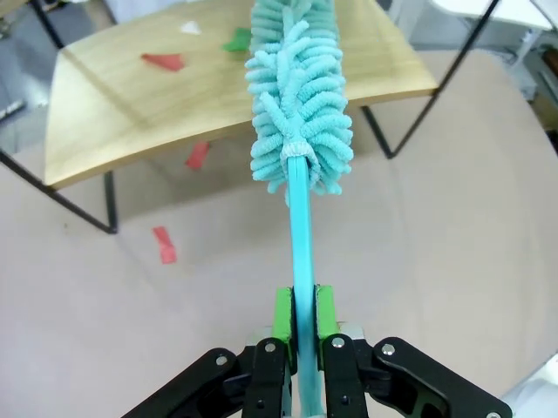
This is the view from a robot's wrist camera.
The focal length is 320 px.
* **camera-to-pixel (37, 130) distance:** 1.456m
* **farther target (pixel (500, 129), pixel (183, 187)):** pixel (500, 129)
* **more distant: pixel (214, 294) or pixel (452, 13):** pixel (452, 13)
